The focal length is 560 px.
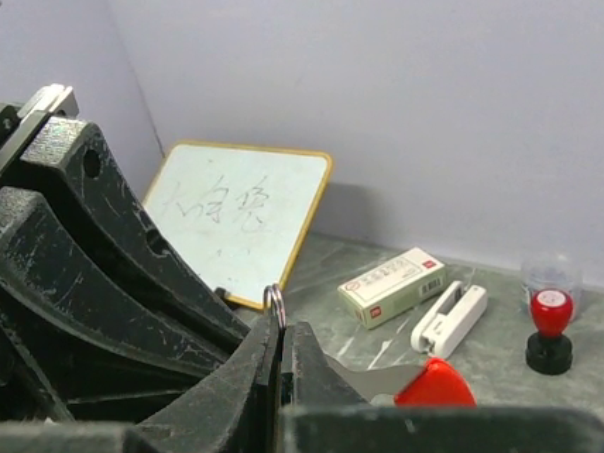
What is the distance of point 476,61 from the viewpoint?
585 mm

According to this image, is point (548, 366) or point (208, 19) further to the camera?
point (208, 19)

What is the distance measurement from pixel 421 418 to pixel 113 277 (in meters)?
0.142

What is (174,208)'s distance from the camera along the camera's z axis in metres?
0.796

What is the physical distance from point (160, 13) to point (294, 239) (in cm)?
40.0

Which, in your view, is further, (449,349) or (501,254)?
(501,254)

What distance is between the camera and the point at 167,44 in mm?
836

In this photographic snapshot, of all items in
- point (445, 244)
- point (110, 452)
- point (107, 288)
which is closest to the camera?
point (110, 452)

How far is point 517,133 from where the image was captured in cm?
59.7

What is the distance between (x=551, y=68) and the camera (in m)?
0.545

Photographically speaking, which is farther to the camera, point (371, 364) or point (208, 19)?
point (208, 19)

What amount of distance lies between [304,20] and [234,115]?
0.652 feet

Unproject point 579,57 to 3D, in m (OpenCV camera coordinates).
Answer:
(0.260, -0.158, 0.526)

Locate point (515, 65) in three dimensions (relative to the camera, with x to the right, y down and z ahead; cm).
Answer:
(21.5, -16.1, 56.4)

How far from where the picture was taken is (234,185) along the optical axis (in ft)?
2.485

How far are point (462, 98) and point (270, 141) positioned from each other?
299mm

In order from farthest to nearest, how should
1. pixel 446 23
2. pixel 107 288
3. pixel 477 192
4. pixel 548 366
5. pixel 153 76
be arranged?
pixel 153 76 > pixel 477 192 > pixel 446 23 > pixel 548 366 > pixel 107 288

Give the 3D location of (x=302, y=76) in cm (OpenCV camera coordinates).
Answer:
(0.1, -19.0, 72.4)

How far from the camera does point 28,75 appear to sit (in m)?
0.772

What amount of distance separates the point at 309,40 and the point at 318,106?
84 mm

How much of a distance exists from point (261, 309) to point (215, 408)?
0.572 meters

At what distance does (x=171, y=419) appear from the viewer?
0.081 meters

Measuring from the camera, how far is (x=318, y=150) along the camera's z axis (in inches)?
30.34
